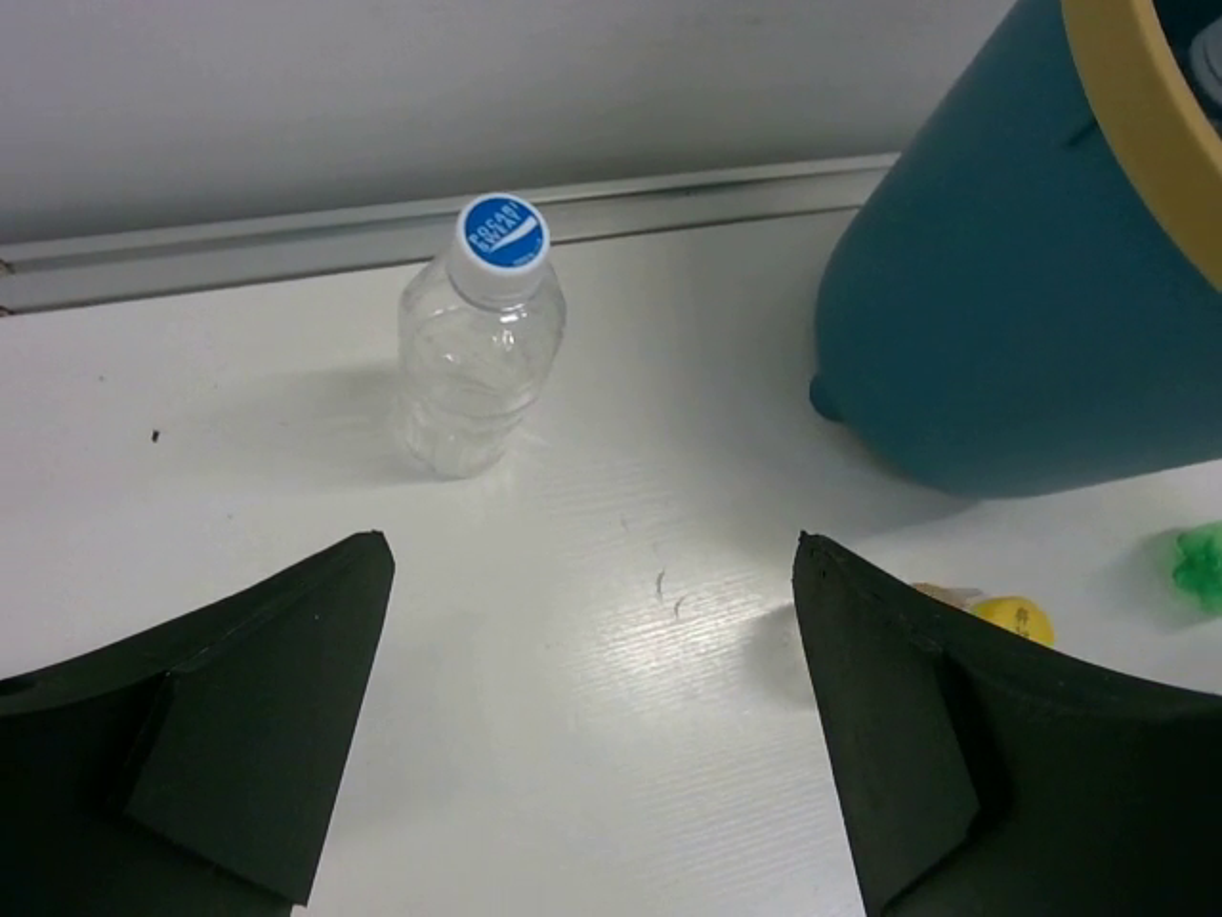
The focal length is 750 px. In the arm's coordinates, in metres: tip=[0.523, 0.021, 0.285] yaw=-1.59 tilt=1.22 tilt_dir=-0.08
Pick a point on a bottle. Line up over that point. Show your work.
Bottle: pixel (482, 314)
Where the gripper would land: (524, 663)
Error right in the image ~ -0.026 m
Error up in the image ~ 0.099 m
Image right, in the arm's axes = (cos(yaw), sin(yaw)) = (cos(-1.59), sin(-1.59)) = (-0.019, -1.000)
Image up, in the arm's axes = (-sin(yaw), cos(yaw)) = (1.000, -0.019)
Move = error right * image right + error up * image up = -0.026 * (-0.019, -1.000) + 0.099 * (1.000, -0.019) = (0.099, 0.024) m
New position = tip + move = (0.523, 0.021) + (0.099, 0.024) = (0.622, 0.045) m
Distance to move = sqrt(0.099**2 + 0.024**2) = 0.102 m
Lined up before moving (within 0.02 m)? 0.102 >= 0.02, so no
